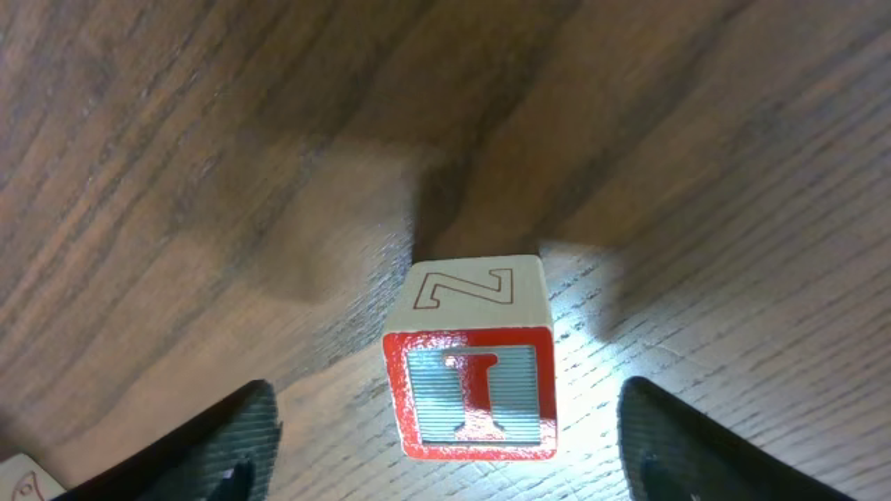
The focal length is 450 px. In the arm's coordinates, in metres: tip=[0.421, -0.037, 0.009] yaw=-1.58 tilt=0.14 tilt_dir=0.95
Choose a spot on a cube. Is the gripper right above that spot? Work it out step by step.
Cube: at (468, 329)
Spot straight below the gripper: (440, 414)
Offset right in the image ≈ 0.007 m
Offset up in the image ≈ 0.026 m
Image right, in the arm's axes = (cos(yaw), sin(yaw)) = (cos(-1.58), sin(-1.58)) = (-0.009, -1.000)
Image up, in the arm's axes = (-sin(yaw), cos(yaw)) = (1.000, -0.009)
Move = offset right × image right + offset up × image up = 0.007 × (-0.009, -1.000) + 0.026 × (1.000, -0.009) = (0.026, -0.007) m
Target = tip + move = (0.421, -0.037) + (0.026, -0.007) = (0.447, -0.044) m
Distance to move = √(0.026² + (-0.007)²) = 0.027 m
Lined up (within 0.02 m)? 0.027 ≥ 0.02, so no
